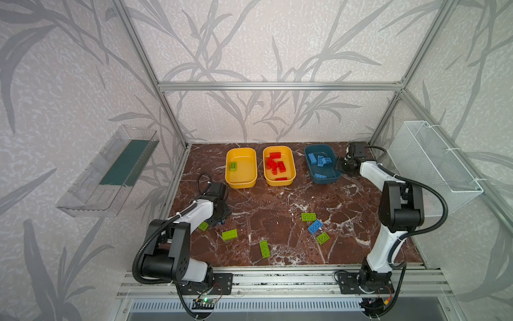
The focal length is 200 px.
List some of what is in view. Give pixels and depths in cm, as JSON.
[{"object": "red lego", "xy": [276, 155], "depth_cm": 114.2}, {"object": "red lego", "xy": [281, 165], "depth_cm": 111.0}, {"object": "red lego", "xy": [269, 161], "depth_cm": 107.2}, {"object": "green lego", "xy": [305, 217], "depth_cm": 90.8}, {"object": "green lego", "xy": [322, 238], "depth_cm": 85.0}, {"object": "green lego", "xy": [232, 234], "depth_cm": 86.1}]
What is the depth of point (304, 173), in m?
1.094
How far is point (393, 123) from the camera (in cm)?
106.8
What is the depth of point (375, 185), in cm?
63.5
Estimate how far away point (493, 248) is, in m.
0.601
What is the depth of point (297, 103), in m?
1.062
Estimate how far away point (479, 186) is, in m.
0.600
